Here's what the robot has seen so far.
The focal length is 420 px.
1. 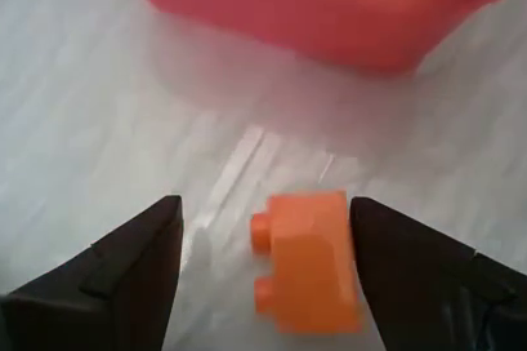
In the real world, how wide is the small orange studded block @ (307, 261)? 1.9cm
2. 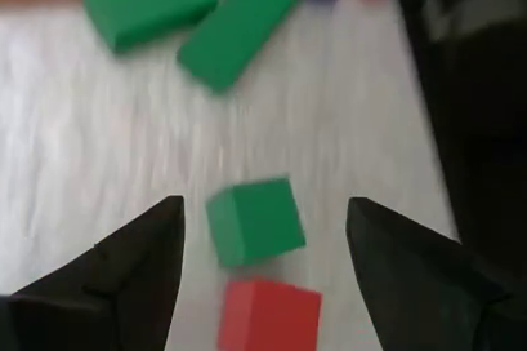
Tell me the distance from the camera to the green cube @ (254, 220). 16.6cm
